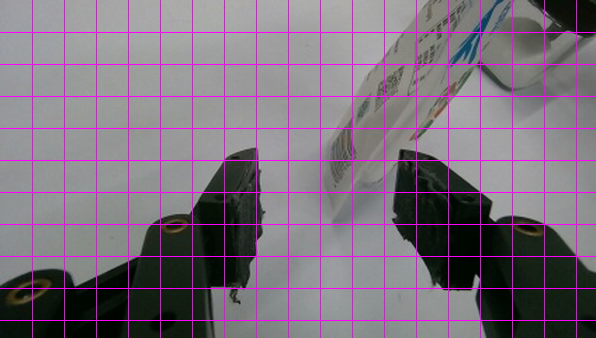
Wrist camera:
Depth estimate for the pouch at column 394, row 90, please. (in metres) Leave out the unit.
0.125
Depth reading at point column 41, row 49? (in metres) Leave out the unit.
0.175
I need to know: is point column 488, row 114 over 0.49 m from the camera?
No.
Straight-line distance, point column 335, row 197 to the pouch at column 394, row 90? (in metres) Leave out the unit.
0.066
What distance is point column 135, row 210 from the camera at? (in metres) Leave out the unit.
0.141
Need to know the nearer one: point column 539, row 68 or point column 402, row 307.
point column 402, row 307
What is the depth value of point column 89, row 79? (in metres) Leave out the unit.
0.173
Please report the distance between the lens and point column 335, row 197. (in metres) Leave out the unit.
0.165
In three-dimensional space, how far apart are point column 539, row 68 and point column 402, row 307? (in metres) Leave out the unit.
0.251
